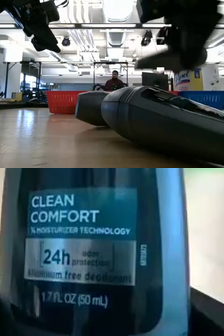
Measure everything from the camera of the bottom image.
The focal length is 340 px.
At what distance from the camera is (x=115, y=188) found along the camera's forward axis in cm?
7.0

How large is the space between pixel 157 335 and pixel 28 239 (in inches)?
1.33

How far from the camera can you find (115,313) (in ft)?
0.23

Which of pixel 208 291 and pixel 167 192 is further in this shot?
pixel 208 291

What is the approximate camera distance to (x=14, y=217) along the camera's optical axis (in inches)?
2.96

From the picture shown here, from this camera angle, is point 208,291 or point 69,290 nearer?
point 69,290

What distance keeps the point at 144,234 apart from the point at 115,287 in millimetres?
12

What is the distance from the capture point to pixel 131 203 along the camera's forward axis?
71 mm

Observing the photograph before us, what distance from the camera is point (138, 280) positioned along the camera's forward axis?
7.2 centimetres

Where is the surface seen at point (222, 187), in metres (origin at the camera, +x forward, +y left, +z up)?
(0.163, -0.049, 0.029)

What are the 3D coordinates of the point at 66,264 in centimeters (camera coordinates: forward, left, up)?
(7.1, 1.0, -0.2)

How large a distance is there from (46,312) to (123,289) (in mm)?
17

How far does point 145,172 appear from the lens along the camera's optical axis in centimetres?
7.1

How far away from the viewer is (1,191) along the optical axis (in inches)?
5.49

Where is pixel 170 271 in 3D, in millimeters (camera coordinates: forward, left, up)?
(75, -12, -4)

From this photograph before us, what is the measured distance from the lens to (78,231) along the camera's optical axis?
0.07 meters

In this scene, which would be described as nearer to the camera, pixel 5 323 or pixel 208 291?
pixel 5 323

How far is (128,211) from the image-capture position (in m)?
0.07

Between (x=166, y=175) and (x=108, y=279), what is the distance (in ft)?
0.08
